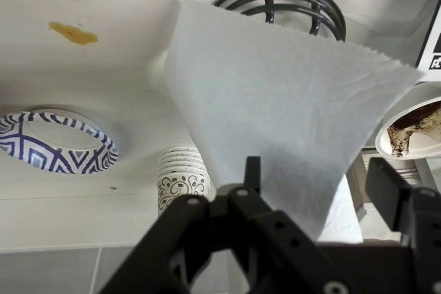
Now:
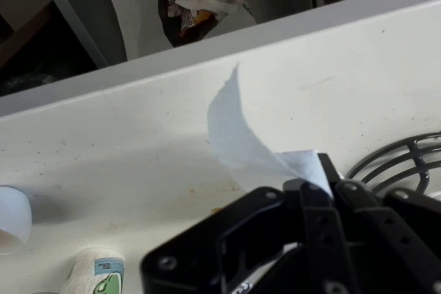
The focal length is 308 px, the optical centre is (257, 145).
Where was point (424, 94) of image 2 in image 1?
out of view
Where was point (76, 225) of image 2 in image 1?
out of view
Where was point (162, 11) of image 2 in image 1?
out of view
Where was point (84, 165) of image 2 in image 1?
out of view
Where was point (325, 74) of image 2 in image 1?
out of view
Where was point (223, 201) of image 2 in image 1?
[64, 15]
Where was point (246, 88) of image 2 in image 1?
out of view
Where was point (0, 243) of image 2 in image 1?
out of view
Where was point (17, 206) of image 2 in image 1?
out of view
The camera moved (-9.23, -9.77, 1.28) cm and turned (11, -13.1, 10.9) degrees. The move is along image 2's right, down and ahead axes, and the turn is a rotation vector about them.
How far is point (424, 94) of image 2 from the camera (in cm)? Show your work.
Match in image 1: out of view, so can't triangulate
Estimated depth ≈ 26.1 cm
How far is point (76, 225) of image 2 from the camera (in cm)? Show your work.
Match in image 1: out of view, so can't triangulate
Estimated depth ≈ 35.9 cm
